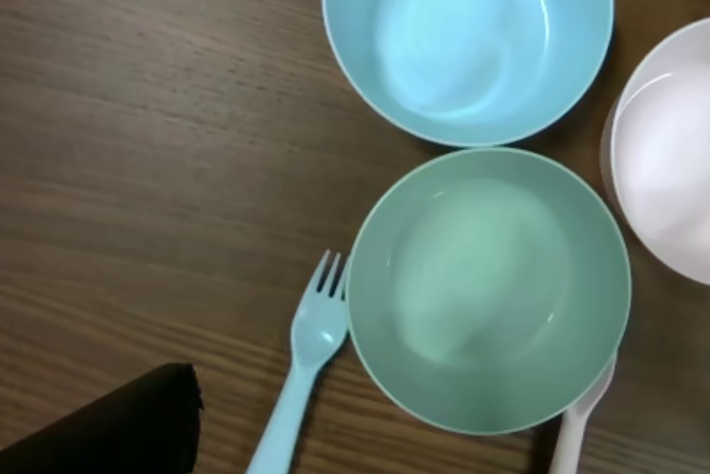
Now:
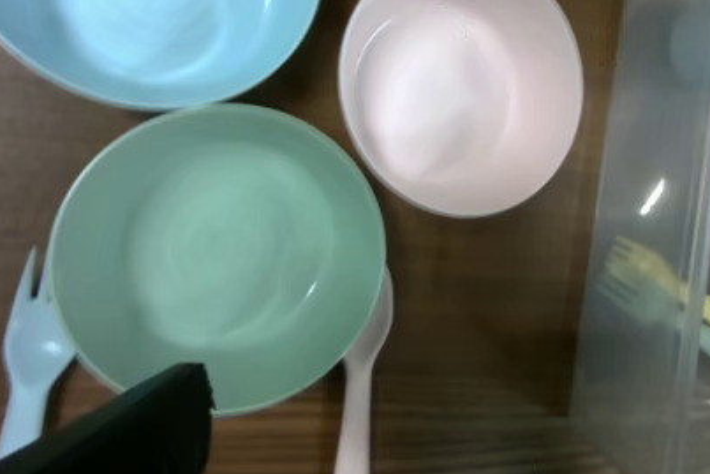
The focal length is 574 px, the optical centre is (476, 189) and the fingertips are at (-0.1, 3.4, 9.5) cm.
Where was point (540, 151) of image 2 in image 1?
out of view
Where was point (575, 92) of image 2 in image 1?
out of view
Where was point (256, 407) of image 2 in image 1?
[489, 434]
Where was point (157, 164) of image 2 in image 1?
[437, 192]
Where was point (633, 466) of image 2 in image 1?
out of view
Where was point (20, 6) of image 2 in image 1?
[355, 46]
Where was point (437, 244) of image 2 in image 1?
[667, 306]
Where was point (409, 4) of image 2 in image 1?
[679, 67]
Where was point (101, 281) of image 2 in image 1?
[373, 286]
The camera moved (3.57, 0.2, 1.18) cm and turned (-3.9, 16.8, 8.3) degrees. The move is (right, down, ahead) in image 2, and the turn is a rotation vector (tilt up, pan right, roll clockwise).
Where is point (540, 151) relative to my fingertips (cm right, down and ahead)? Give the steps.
Match in image 1: out of view, so can't triangulate
Depth by eye ≈ 28.9 cm
Right of the camera = (x - centre x) * depth / focal length = (540 - 476) * 28.9 / 574 = 3.2 cm
Down from the camera = (y - centre y) * depth / focal length = (151 - 189) * 28.9 / 574 = -1.9 cm
Offset = (right, down, depth) - fingertips = (3.2, -1.9, 28.9) - (-0.1, 3.4, 9.5) = (3.3, -5.3, 19.4) cm
Between the fingers? no
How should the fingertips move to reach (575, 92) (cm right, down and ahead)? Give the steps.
Match in image 1: out of view, so can't triangulate
Depth by eye ≈ 28.0 cm
Right of the camera = (x - centre x) * depth / focal length = (575 - 476) * 28.0 / 574 = 4.8 cm
Down from the camera = (y - centre y) * depth / focal length = (92 - 189) * 28.0 / 574 = -4.7 cm
Offset = (right, down, depth) - fingertips = (4.8, -4.7, 28.0) - (-0.1, 3.4, 9.5) = (4.9, -8.1, 18.5) cm
Between the fingers? no
